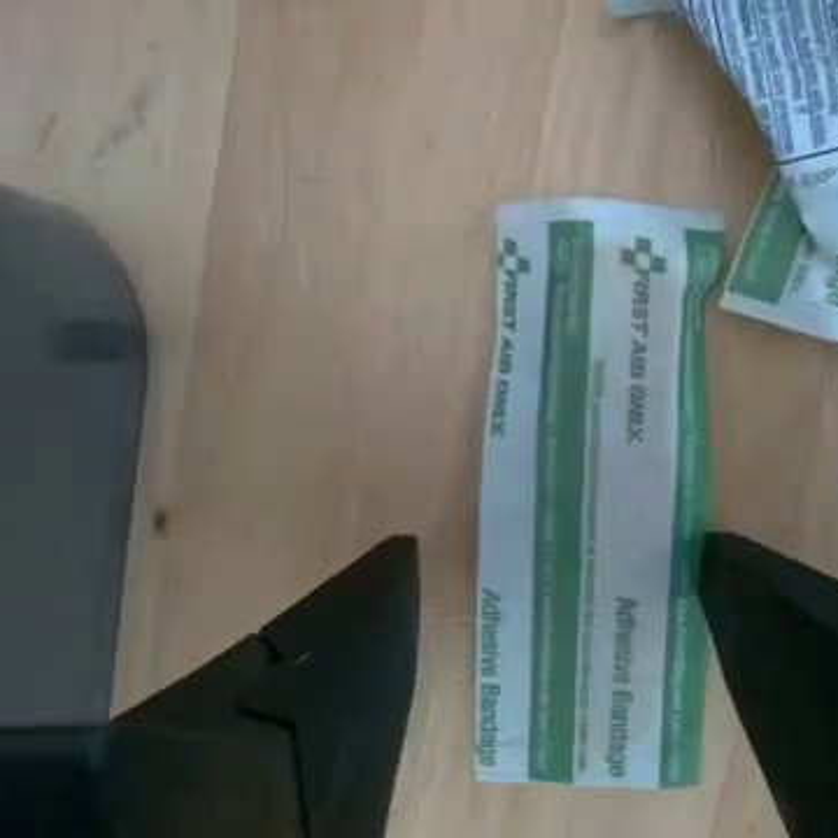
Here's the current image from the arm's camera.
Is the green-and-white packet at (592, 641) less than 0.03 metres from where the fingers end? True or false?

true

